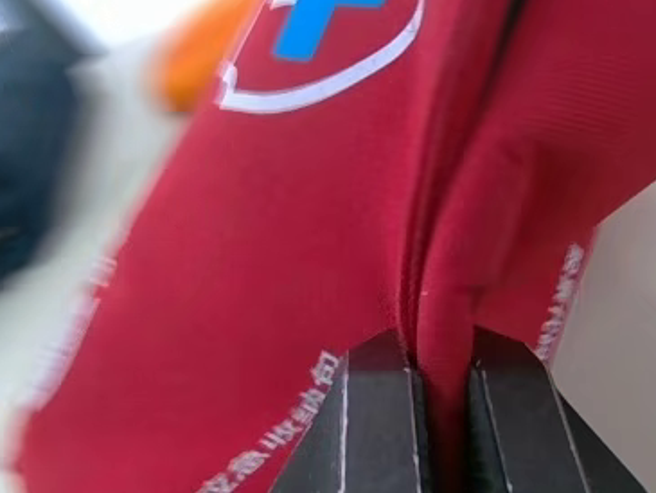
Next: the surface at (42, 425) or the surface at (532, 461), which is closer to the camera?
the surface at (532, 461)
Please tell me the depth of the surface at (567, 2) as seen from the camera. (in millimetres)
92 millimetres
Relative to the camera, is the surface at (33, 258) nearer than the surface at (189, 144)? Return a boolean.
false
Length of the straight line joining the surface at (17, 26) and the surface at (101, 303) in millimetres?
616 millimetres
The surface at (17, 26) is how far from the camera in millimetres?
685 millimetres
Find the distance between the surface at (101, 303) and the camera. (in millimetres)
160 millimetres
